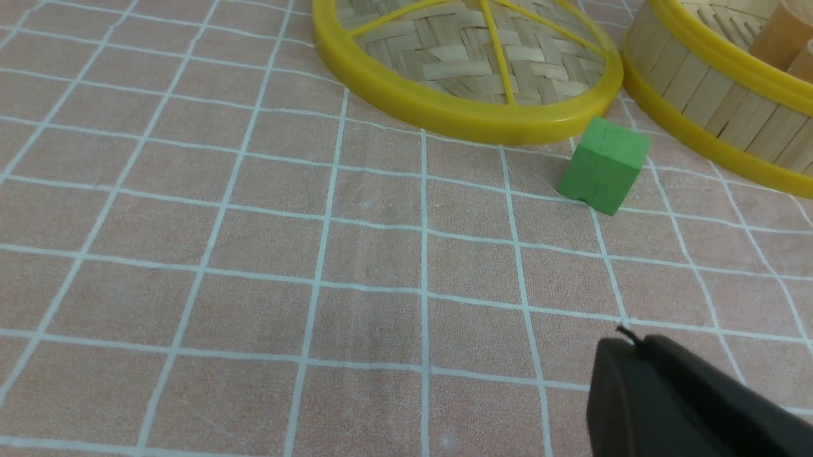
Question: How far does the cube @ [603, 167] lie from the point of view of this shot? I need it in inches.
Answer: About 12.0 inches

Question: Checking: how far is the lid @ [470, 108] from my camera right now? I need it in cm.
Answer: About 34.0 centimetres

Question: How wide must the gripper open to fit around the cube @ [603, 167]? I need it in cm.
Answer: About 3.5 centimetres

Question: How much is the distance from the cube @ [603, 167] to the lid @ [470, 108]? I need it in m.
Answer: About 0.085 metres

